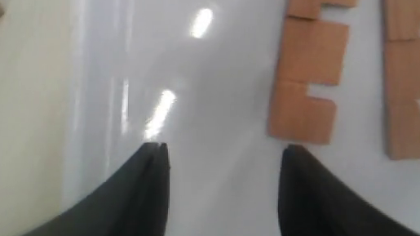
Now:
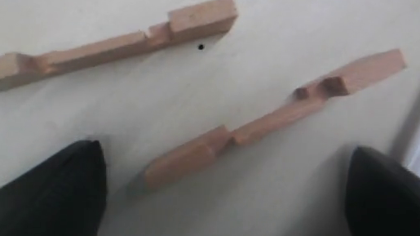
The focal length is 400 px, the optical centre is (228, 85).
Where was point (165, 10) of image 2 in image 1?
out of view
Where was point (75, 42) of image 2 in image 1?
out of view
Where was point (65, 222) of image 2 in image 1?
on the gripper
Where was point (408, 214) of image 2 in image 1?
on the gripper
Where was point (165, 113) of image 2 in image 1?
out of view
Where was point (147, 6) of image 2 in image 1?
out of view
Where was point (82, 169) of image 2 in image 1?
on the gripper
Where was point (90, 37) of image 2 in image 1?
out of view
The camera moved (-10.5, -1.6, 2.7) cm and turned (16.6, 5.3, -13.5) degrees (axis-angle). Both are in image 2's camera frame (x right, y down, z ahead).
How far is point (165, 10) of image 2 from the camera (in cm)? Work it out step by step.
Same point in image 1: out of view, so can't triangulate
Estimated depth: about 12.7 cm
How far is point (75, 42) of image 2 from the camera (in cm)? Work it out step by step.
Same point in image 1: out of view, so can't triangulate
Estimated depth: about 12.5 cm
